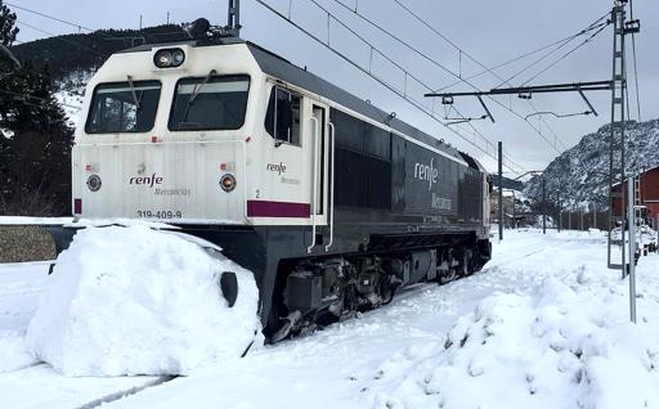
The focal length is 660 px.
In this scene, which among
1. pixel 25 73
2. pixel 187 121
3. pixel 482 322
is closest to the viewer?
pixel 482 322

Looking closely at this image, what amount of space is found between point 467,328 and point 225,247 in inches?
117

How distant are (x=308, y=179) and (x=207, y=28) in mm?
2327

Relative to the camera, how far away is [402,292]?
1526cm

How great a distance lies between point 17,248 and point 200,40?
1572 centimetres

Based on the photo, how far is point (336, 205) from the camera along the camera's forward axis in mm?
9407

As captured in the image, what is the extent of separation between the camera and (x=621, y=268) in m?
18.1

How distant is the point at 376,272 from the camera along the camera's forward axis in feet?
38.5

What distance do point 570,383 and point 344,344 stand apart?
3.79m

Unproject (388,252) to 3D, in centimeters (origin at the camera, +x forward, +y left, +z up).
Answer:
(1241, -111, -91)

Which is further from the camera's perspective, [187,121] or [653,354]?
[187,121]

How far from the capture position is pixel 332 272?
937 centimetres

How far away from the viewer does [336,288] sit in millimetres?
9541

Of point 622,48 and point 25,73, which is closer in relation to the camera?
point 622,48

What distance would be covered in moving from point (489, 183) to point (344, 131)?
13288 mm

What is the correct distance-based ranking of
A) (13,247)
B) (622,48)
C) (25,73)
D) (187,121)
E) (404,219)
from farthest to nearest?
(25,73) → (13,247) → (622,48) → (404,219) → (187,121)

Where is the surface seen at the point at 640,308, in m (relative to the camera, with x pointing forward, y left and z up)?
(7.39, -3.50, -1.17)

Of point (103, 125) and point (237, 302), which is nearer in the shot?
point (237, 302)

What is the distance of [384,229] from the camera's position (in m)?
11.2

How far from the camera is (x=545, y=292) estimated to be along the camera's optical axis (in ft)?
25.0

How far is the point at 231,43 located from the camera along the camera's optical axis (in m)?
8.06

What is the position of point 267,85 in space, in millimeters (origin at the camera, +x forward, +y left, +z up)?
(7817, 745, 1420)

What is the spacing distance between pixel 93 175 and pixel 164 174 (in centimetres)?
106
